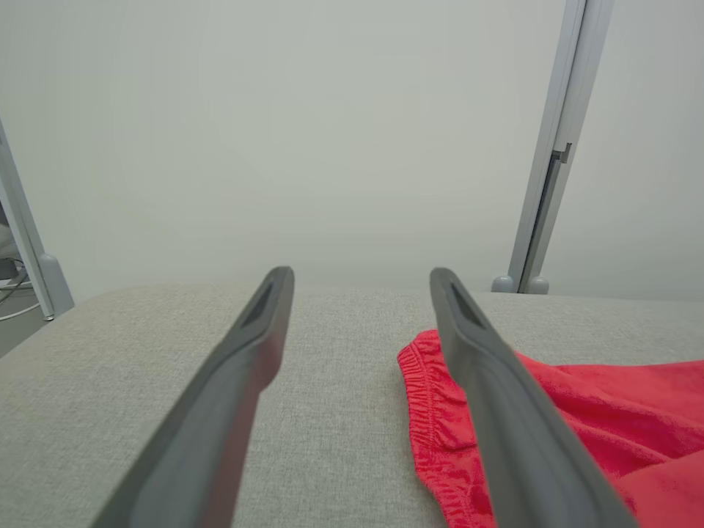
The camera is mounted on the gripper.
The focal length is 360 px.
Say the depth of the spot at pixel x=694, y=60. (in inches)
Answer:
Maybe 20.0 in.
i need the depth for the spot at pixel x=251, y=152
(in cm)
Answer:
Somewhere near 65.9 cm.
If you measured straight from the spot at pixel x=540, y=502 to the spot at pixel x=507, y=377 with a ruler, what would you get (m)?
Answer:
That's roughly 0.022 m.
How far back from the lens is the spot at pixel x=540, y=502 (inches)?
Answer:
Estimated at 2.0 in.
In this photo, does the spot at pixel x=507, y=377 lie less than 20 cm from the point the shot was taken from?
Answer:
yes
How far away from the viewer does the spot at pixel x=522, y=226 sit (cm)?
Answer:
Roughly 67.0 cm.
